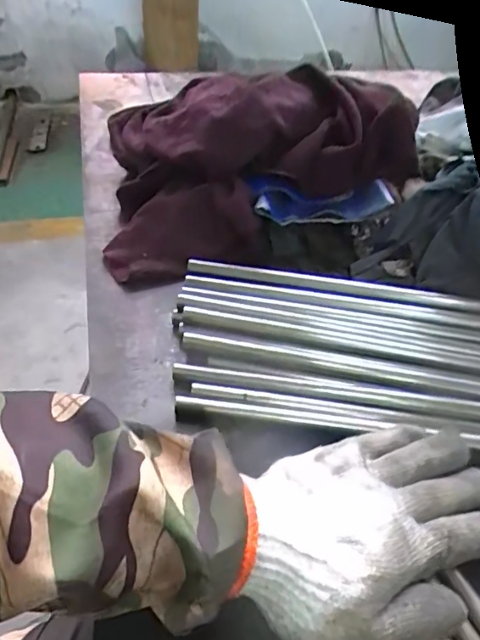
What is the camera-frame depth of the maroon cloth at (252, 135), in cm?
54.4
